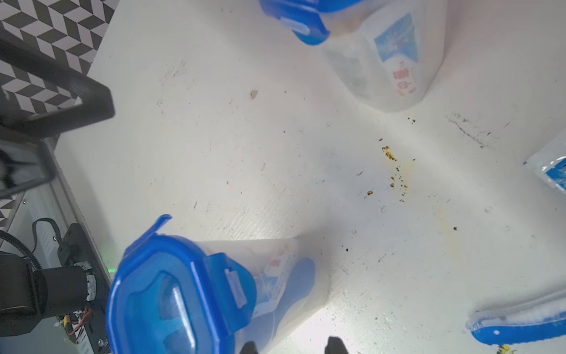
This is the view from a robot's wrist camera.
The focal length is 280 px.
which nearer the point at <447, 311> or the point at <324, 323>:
the point at <447, 311>
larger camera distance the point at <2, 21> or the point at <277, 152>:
the point at <2, 21>
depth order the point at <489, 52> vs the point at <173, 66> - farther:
the point at <173, 66>
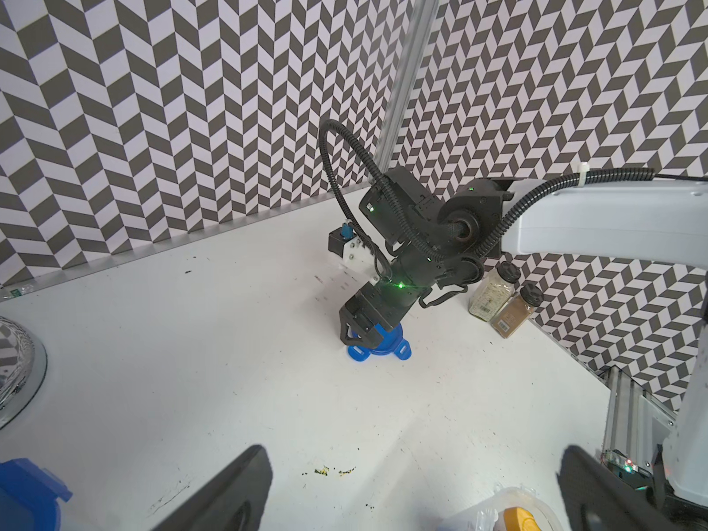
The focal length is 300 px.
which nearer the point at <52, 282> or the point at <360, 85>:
the point at <52, 282>
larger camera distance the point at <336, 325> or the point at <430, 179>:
the point at <430, 179>
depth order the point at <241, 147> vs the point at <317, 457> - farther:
the point at <241, 147>
